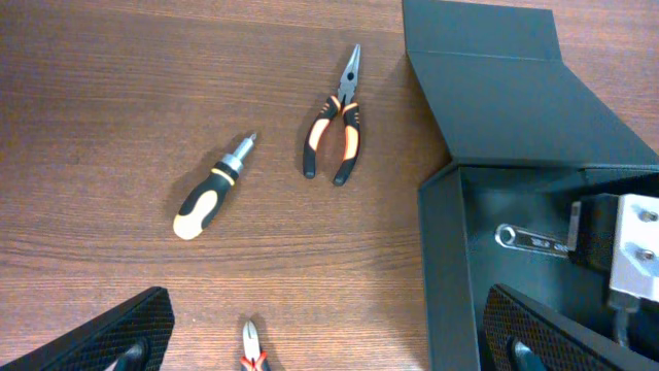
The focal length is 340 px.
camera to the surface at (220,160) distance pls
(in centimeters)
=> About 31.2 cm
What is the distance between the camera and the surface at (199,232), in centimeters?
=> About 29.4 cm
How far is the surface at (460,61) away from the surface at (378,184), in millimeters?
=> About 183 mm
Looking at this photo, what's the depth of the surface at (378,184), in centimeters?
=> About 34.7 cm
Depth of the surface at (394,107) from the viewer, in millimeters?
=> About 371 mm
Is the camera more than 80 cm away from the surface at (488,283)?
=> No
